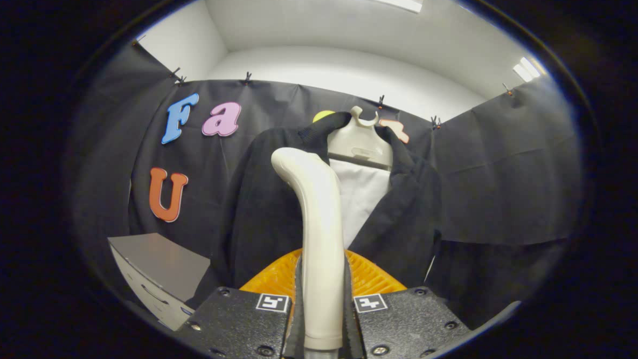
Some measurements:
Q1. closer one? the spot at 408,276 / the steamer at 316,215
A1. The steamer at 316,215.

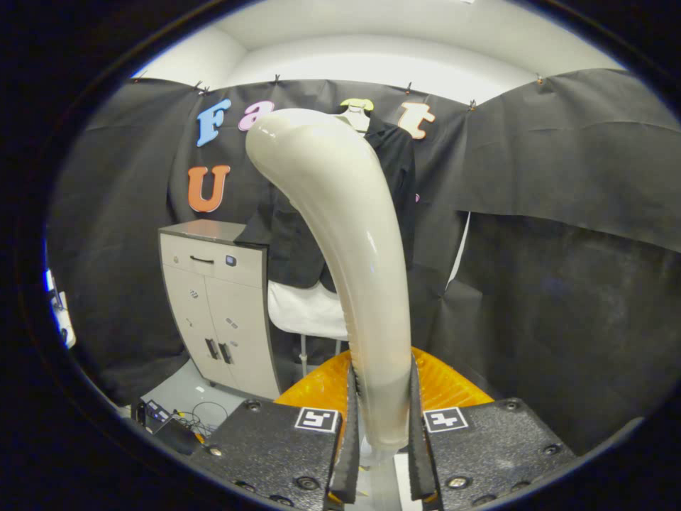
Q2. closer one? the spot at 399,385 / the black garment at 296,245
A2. The spot at 399,385.

